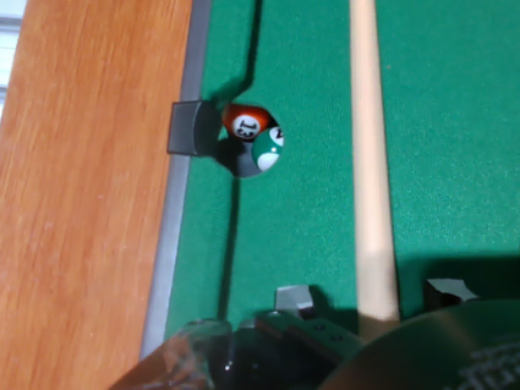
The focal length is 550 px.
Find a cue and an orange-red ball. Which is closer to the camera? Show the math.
Cue: at (377, 306), depth ≈ 21.5 cm
Orange-red ball: at (246, 119), depth ≈ 27.5 cm
Comparison: 21.5 < 27.5
Answer: cue
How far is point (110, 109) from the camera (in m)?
0.32
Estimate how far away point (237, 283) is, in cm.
23.5
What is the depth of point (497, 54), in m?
0.25
